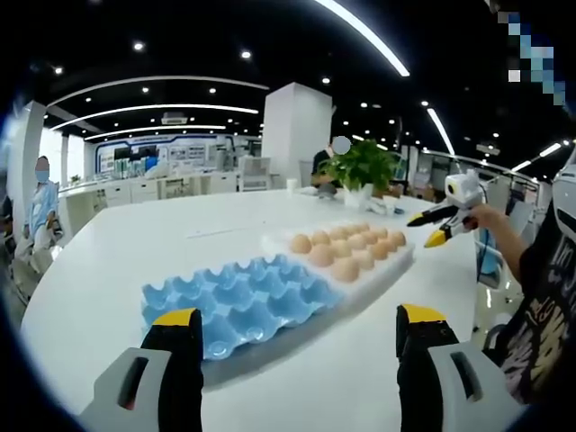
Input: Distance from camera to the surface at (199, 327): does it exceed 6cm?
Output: yes
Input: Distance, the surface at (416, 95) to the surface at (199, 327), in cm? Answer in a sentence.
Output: The vector from the surface at (416, 95) to the surface at (199, 327) has a length of 450.8cm.
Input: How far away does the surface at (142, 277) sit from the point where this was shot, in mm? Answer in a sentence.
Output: Relative to the camera, the surface at (142, 277) sits at a depth of 249mm.
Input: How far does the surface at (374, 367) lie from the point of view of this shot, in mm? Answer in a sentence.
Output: Along the camera's viewing axis, the surface at (374, 367) is 146mm out.
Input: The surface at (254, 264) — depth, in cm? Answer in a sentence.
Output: Measured from the camera, the surface at (254, 264) is 29.5cm away.
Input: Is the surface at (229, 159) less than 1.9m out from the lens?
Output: no
